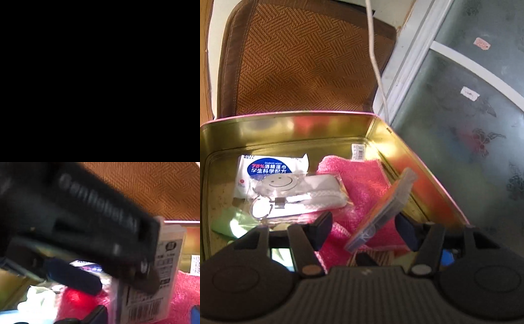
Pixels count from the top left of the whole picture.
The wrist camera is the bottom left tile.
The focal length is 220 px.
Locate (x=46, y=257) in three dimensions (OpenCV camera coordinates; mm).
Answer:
(-44, 11, 183)

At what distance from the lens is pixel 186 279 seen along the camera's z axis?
0.854 ft

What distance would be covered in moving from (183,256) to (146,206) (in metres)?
0.129

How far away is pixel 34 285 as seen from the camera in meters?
0.322

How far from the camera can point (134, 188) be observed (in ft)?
1.353

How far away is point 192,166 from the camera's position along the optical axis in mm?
391

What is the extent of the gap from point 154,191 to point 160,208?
38 mm

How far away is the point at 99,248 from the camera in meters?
0.099

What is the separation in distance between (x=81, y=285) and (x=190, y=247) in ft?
0.752

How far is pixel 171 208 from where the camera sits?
43.0 cm

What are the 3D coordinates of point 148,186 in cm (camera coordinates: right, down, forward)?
(8.8, -10.7, 41.0)

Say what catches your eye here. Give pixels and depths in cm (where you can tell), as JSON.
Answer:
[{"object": "pack", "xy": [147, 309]}, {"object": "pink cloth", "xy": [199, 296], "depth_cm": 22.5}]

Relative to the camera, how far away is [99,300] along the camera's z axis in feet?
0.637

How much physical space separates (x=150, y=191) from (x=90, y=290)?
0.280 metres

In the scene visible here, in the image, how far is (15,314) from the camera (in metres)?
0.204

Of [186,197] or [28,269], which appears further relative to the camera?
[186,197]
